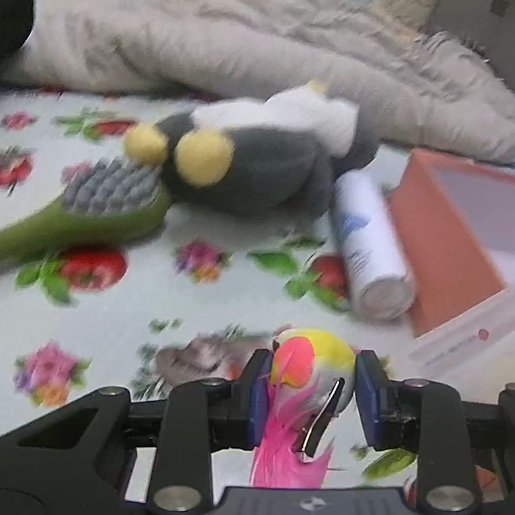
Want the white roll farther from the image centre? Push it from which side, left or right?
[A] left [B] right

[A] left

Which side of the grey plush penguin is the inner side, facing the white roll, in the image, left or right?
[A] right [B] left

[A] right

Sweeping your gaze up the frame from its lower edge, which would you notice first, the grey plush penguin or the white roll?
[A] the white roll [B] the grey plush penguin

[A] the white roll

